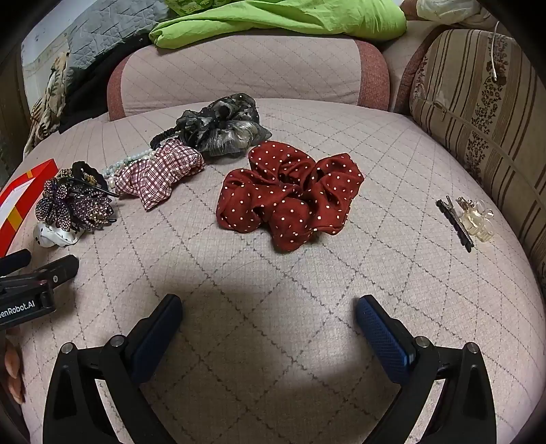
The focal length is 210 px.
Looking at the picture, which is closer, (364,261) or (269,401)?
(269,401)

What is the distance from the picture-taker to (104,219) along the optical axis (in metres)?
0.14

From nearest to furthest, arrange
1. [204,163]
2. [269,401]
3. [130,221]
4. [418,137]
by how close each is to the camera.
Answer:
[269,401] < [130,221] < [204,163] < [418,137]

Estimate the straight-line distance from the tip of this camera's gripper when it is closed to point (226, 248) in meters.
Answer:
0.04

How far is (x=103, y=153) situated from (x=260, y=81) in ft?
1.17

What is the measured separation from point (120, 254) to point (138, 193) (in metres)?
0.06

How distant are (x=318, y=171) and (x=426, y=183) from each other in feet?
0.52

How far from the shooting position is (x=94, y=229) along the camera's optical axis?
0.455 ft

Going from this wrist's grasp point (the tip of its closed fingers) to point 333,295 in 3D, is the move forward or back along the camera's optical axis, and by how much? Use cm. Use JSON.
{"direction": "back", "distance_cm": 2.1}

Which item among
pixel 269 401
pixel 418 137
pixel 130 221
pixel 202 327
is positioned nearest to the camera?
pixel 269 401

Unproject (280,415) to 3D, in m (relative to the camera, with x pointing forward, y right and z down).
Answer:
(0.069, 0.005, 0.080)

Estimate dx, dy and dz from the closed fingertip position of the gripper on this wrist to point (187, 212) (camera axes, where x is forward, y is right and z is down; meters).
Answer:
(0.021, -0.063, -0.054)

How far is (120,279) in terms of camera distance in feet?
0.36

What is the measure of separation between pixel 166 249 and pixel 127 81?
1.842 ft

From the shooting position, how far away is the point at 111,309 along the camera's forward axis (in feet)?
0.32

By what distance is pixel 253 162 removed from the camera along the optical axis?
0.14 meters

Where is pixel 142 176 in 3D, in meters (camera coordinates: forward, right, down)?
(0.153, -0.111, -0.052)

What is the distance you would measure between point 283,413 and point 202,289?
0.258 feet

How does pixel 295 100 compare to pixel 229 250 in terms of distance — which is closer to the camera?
pixel 229 250

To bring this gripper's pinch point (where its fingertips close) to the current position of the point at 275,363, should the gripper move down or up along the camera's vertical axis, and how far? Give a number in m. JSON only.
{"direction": "down", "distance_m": 0.023}

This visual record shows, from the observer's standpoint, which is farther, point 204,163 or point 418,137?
point 418,137

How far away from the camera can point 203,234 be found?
13.6 centimetres

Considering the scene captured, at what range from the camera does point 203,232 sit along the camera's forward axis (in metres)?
0.14

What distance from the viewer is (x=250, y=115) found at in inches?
8.06

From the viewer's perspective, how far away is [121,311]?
0.317 ft

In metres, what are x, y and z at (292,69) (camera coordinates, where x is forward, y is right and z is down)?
(0.360, 0.050, -0.371)

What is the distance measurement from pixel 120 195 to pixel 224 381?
0.18 metres
